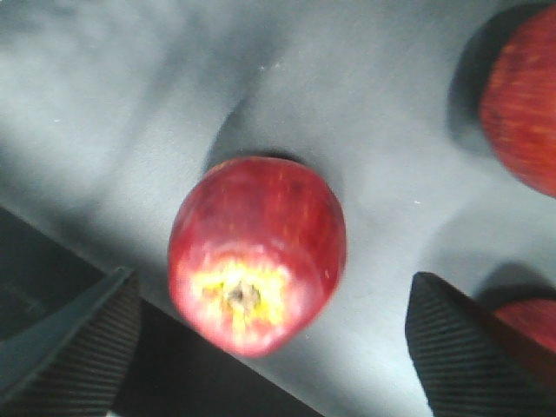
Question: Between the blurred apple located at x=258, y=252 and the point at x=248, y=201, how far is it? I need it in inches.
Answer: 0.9 inches

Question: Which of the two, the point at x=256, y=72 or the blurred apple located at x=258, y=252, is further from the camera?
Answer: The point at x=256, y=72

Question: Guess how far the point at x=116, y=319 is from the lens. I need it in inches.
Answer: 4.1 inches

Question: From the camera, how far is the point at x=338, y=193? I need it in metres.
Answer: 0.218 metres

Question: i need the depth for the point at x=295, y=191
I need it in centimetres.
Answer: 17.2 centimetres

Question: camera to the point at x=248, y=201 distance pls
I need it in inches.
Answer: 6.5 inches

